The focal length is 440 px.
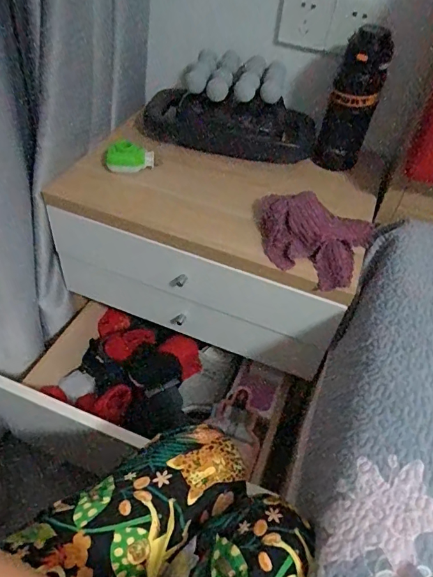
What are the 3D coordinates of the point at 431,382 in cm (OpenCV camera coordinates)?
(20.7, 9.0, 42.5)

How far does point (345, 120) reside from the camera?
0.596m

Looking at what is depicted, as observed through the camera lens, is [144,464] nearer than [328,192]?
Yes

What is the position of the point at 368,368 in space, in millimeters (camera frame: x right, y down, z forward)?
(157, 83, 456)

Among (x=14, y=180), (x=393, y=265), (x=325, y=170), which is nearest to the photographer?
(x=14, y=180)

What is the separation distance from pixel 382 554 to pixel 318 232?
34.2cm

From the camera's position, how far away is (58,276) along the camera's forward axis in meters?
0.661

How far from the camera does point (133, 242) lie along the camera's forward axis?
1.901ft

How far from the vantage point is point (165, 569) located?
16.03 inches

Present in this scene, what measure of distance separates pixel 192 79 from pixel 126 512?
485 millimetres

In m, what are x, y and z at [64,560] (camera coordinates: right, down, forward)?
(-0.131, 0.234, 0.380)

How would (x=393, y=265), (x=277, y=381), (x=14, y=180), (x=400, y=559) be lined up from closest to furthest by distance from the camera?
1. (x=400, y=559)
2. (x=14, y=180)
3. (x=393, y=265)
4. (x=277, y=381)

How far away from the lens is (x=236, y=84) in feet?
1.763

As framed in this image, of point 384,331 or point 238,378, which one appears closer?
point 384,331

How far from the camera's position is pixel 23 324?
669mm

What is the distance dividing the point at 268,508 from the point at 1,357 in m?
0.489

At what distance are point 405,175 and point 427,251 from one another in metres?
0.128

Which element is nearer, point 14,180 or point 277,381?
point 14,180

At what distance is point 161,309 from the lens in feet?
2.143

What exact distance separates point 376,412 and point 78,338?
48.3 centimetres

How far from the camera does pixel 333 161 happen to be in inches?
24.78

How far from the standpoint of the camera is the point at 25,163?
41.9cm

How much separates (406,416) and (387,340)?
3.36 inches
